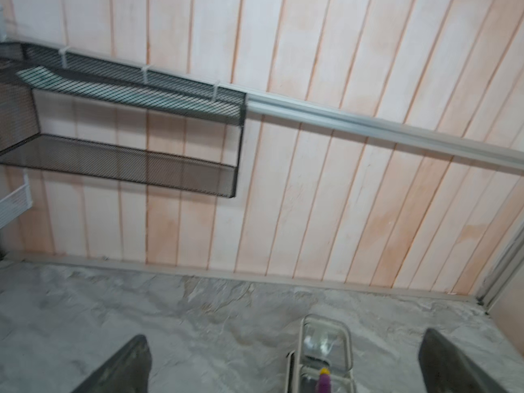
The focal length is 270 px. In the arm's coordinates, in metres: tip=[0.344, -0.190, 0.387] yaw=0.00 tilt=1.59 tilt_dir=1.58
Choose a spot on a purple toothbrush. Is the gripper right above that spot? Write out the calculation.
Purple toothbrush: at (323, 387)
Going straight down, the gripper lands: below the image
Error right in the image ≈ 0.085 m
Error up in the image ≈ 0.109 m
Image right, in the arm's axes = (cos(yaw), sin(yaw)) = (cos(0.00), sin(0.00)) = (1.000, 0.000)
Image up, in the arm's axes = (-sin(yaw), cos(yaw)) = (0.000, 1.000)
Move = error right * image right + error up * image up = 0.085 * (1.000, 0.000) + 0.109 * (0.000, 1.000) = (0.085, 0.109) m
Goal = tip + move = (0.344, -0.190) + (0.085, 0.109) = (0.429, -0.081) m
Length of the move = sqrt(0.085^2 + 0.109^2) = 0.138 m
Lined up (within 0.02 m)? 0.138 >= 0.02, so no
